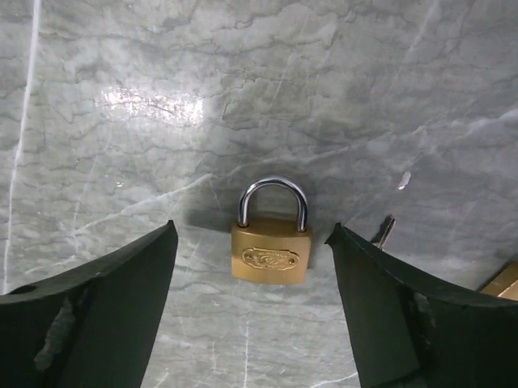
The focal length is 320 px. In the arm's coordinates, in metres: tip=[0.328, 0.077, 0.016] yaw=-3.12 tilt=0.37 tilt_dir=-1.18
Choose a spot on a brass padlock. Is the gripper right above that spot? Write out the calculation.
Brass padlock: at (270, 246)
Where the gripper would land: (253, 231)
Error right in the image ~ 0.009 m
Error up in the image ~ -0.002 m
Image right, in the arm's axes = (cos(yaw), sin(yaw)) = (cos(-3.12), sin(-3.12)) = (-1.000, -0.022)
Image up, in the arm's axes = (-sin(yaw), cos(yaw)) = (0.022, -1.000)
Move = error right * image right + error up * image up = 0.009 * (-1.000, -0.022) + (-0.002) * (0.022, -1.000) = (-0.009, 0.002) m
New position = tip + move = (0.328, 0.077) + (-0.009, 0.002) = (0.319, 0.079) m
Length of the move = sqrt((-0.009)**2 + 0.002**2) = 0.009 m
Lined up (within 0.02 m)? 0.009 < 0.02, so yes
